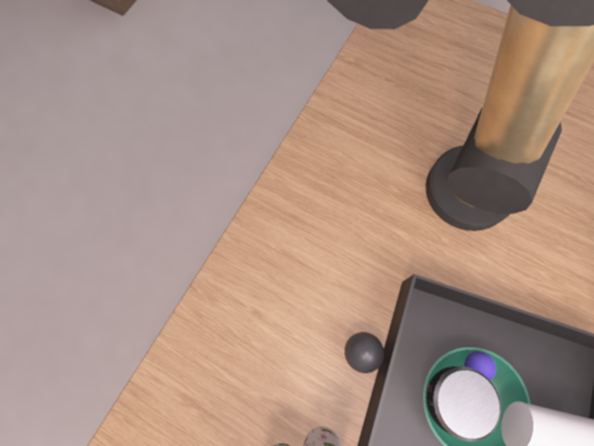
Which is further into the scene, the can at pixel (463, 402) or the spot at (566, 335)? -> spot at (566, 335)
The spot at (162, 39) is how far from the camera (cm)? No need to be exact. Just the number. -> 180
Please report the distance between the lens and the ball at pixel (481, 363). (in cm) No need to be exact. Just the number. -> 52
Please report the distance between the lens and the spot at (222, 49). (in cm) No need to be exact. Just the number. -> 177
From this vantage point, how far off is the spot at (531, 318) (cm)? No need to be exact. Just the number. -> 53
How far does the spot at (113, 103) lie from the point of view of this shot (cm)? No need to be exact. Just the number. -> 170
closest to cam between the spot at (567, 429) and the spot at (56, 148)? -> spot at (567, 429)
